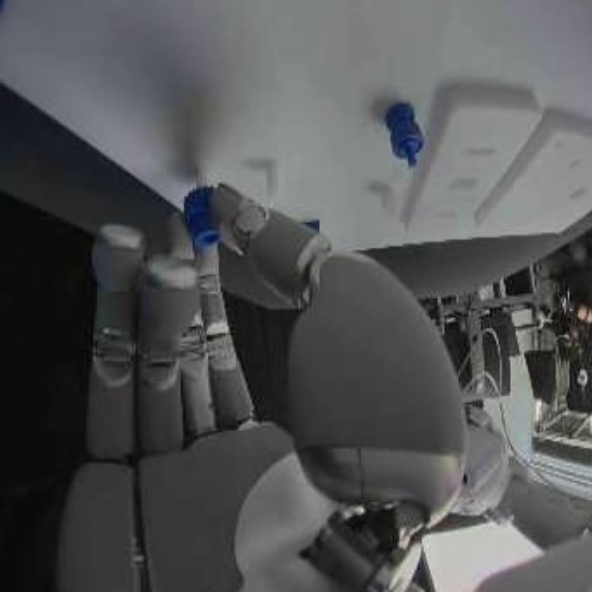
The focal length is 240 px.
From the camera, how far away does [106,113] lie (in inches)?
2.66

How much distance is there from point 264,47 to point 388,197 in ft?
0.390

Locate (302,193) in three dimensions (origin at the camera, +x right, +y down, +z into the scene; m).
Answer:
(0.006, -0.054, 0.149)

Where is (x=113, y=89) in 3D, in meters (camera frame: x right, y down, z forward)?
(-0.069, -0.067, 0.059)

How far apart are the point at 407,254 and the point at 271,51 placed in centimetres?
25.9

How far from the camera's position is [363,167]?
0.126 meters

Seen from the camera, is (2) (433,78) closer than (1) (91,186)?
Yes

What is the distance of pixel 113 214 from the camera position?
154mm

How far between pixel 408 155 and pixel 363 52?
38 mm

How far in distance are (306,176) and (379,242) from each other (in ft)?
0.413

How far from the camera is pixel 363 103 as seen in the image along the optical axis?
0.086 metres

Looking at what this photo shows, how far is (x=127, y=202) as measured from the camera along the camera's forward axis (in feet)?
0.467

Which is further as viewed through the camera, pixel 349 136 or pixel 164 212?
pixel 164 212

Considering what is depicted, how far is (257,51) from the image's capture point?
6.2 cm

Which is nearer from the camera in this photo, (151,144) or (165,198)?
(151,144)

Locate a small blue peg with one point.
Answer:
[200, 214]

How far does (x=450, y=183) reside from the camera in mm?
122

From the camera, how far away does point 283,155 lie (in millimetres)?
115
